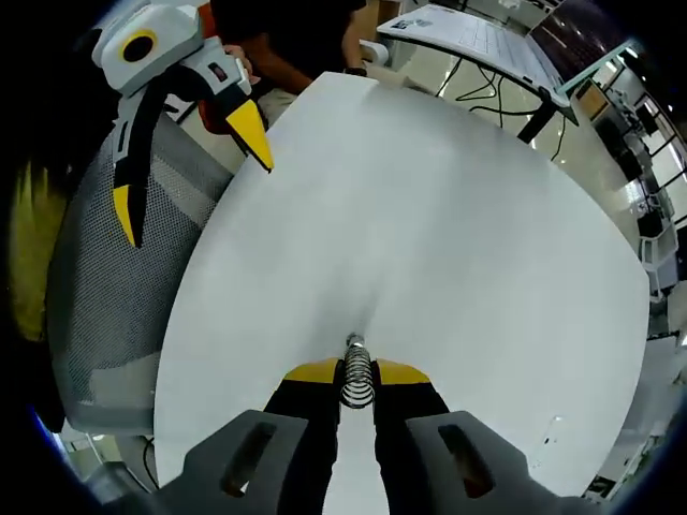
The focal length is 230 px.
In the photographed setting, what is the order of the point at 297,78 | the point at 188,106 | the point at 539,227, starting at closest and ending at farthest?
1. the point at 539,227
2. the point at 297,78
3. the point at 188,106

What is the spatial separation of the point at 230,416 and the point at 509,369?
13.23 inches

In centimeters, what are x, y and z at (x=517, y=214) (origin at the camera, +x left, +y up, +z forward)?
(-23.2, 6.8, 25.4)

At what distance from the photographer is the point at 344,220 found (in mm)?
246

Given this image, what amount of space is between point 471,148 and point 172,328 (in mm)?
485

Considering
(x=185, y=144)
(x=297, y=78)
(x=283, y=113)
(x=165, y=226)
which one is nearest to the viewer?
(x=185, y=144)

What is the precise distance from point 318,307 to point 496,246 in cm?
22.3

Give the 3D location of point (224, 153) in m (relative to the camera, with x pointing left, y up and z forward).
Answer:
(0.718, 0.608, 1.027)

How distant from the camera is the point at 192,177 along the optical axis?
0.22 meters

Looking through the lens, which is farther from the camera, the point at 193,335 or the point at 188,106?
the point at 188,106

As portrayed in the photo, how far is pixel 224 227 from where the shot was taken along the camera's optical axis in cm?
24.3

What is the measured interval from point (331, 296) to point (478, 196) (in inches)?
8.80

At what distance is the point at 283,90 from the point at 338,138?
46.9 centimetres

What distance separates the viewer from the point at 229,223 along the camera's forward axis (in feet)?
0.80

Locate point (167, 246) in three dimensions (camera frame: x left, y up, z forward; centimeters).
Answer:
(24.3, 2.1, 22.6)

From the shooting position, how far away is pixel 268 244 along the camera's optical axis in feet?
0.78

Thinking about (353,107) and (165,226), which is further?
(353,107)

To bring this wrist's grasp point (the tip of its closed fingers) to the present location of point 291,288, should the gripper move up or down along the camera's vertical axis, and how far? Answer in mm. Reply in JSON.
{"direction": "up", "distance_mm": 35}

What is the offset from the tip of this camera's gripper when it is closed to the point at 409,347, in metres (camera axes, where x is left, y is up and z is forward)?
(-0.053, -0.024, 0.089)

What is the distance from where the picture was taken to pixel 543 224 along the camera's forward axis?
0.827 ft

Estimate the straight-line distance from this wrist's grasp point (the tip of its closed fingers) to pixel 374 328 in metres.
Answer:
0.10

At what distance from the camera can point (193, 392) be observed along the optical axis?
0.19m

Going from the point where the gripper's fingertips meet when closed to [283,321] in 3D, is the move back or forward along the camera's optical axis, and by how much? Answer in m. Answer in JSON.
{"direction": "forward", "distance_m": 0.094}

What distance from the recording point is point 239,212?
248 mm

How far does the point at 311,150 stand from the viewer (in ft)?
0.89

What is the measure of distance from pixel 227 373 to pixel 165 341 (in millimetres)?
105

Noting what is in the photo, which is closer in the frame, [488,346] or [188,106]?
[488,346]
